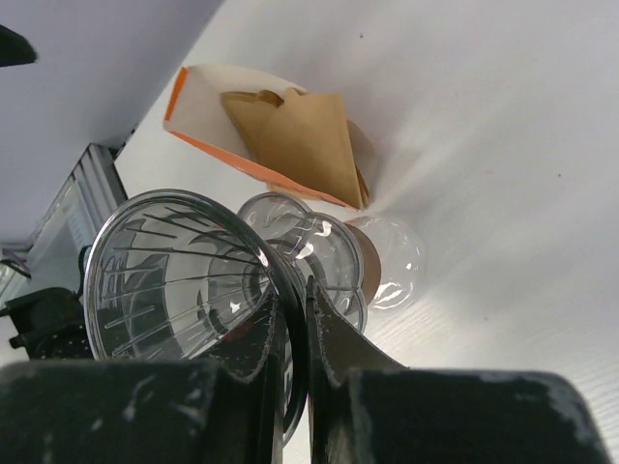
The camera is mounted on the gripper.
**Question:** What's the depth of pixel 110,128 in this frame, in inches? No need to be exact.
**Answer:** The camera is separated from pixel 110,128 by 24 inches.

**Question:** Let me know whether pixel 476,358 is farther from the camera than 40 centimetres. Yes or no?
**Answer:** No.

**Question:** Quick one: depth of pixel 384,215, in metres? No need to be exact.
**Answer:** Pixel 384,215 appears at a camera distance of 0.34 metres.

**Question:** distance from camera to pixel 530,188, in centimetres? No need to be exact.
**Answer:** Pixel 530,188 appears at a camera distance of 28 centimetres.

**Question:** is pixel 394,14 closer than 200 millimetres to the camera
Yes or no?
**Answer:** No.

